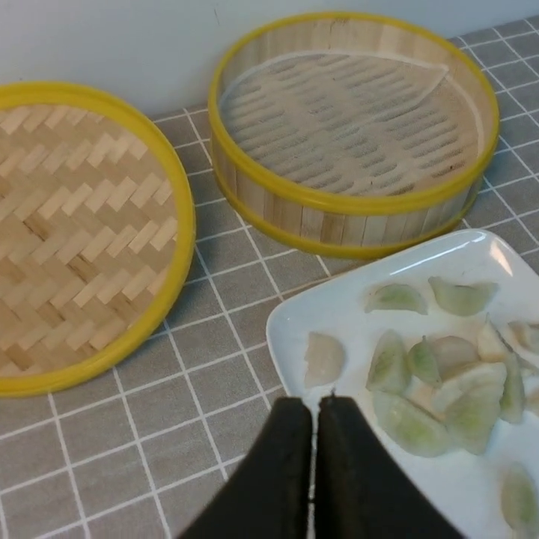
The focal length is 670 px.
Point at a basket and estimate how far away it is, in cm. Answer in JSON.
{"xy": [352, 102], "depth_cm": 66.3}
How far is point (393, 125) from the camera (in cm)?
64.9
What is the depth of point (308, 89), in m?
0.664
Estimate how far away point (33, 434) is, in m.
0.479
